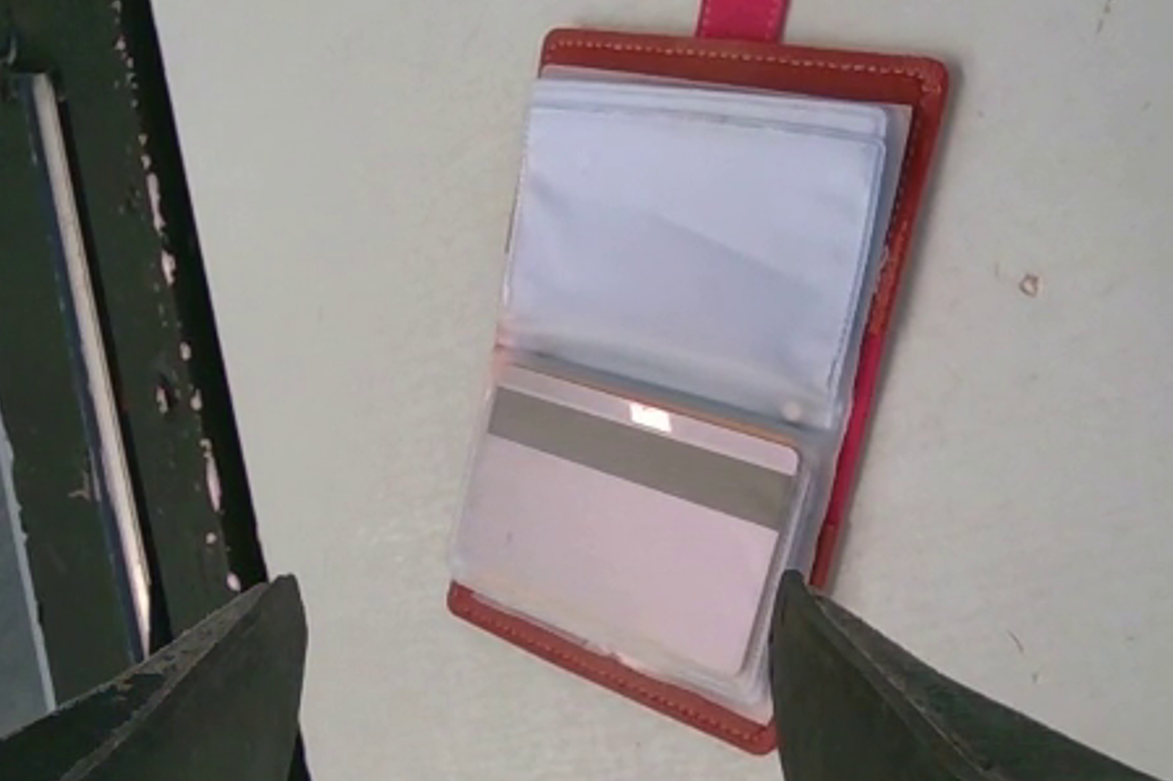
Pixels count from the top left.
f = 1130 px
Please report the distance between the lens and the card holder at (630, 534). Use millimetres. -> The card holder at (630, 534) sits 274 mm from the camera.
